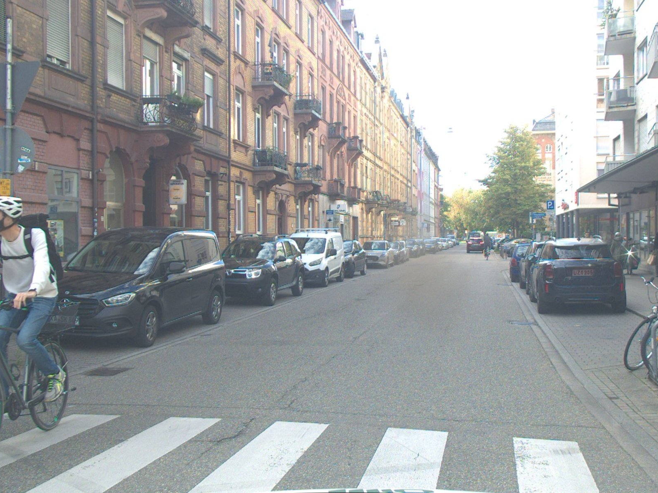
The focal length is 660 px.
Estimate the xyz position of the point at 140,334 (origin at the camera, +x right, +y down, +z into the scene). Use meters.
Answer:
(-2.88, 1.28, 10.20)

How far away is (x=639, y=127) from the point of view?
26125mm

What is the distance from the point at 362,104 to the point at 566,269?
4322cm

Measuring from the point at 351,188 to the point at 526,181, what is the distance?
27.3 meters

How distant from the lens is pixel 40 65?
330 inches

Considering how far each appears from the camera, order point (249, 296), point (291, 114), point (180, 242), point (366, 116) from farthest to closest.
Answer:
point (366, 116) → point (291, 114) → point (249, 296) → point (180, 242)

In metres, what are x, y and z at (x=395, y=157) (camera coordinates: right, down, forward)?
(7.81, -9.91, 77.23)

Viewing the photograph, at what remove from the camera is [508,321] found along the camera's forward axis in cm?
1307

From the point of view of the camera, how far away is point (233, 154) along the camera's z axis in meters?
27.0

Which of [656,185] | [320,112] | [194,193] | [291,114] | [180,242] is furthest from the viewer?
[320,112]

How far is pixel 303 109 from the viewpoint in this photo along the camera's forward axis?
3576 centimetres

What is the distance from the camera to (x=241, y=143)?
27632mm

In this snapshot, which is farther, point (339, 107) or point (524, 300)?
point (339, 107)

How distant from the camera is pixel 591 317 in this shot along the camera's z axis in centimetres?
1337

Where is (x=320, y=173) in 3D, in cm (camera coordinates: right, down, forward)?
(-49, -387, 3711)

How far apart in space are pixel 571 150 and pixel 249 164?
29.8 meters

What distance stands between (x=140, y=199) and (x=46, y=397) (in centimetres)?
1467

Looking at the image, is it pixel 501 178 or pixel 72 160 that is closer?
pixel 72 160

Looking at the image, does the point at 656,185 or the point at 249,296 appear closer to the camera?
the point at 249,296

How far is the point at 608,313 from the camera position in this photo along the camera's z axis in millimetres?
13876

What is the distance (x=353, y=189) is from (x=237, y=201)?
21.8 m

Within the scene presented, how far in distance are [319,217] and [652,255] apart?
814 inches

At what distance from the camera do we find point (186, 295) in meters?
11.5
